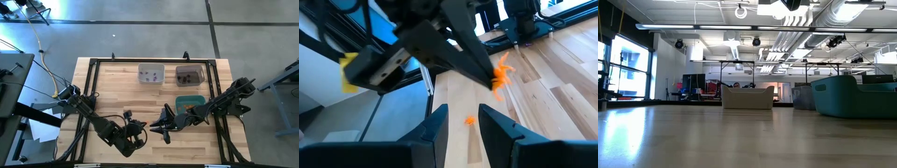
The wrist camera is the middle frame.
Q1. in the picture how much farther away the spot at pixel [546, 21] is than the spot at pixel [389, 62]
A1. About 34.8 centimetres further away.

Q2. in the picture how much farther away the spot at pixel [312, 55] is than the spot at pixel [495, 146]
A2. About 229.7 centimetres further away.

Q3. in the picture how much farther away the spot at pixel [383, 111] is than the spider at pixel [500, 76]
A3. About 194.1 centimetres further away.

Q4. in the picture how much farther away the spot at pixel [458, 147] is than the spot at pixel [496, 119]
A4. About 26.2 centimetres further away.

